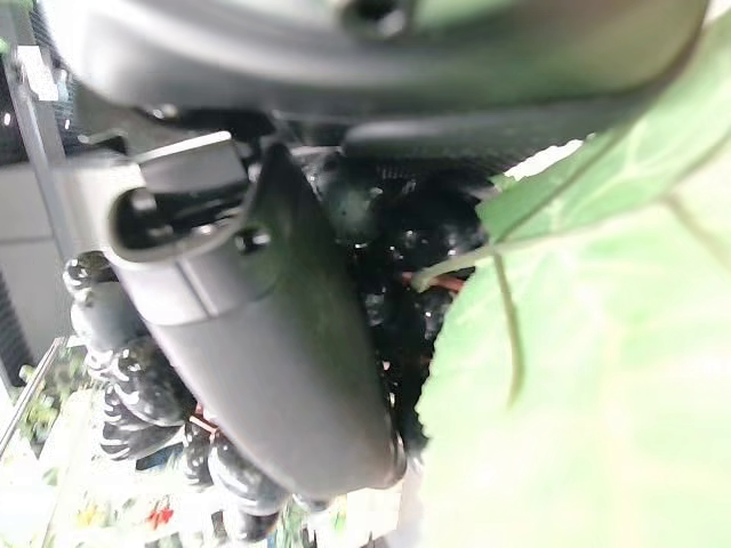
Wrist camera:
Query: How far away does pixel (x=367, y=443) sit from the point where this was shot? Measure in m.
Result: 0.082 m.
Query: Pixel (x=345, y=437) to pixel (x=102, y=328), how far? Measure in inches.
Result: 2.9 in.
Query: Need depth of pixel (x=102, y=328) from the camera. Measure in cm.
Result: 9.4 cm.
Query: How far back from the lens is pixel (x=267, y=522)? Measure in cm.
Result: 10.5 cm.
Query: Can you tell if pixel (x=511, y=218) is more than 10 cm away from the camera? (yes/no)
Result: No.
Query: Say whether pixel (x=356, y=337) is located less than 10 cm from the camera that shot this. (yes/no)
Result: Yes.
